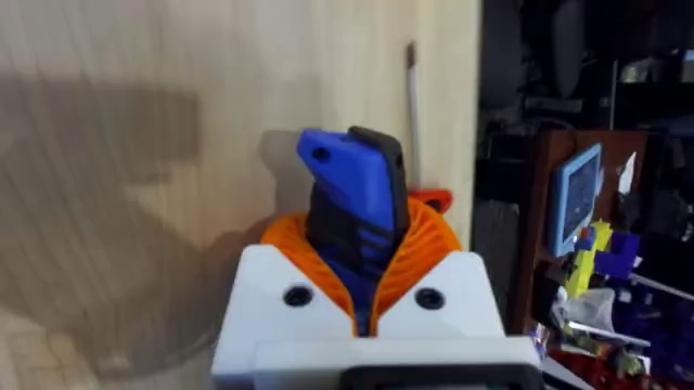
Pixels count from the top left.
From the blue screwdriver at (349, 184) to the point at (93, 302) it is 10 centimeters.
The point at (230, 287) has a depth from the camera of 19 centimeters.
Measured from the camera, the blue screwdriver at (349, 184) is 16 centimeters away.
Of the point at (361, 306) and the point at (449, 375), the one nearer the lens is the point at (449, 375).
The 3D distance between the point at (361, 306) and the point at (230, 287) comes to 6 centimeters.
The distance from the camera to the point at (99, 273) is 14 centimeters.
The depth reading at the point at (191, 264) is 17 centimeters.
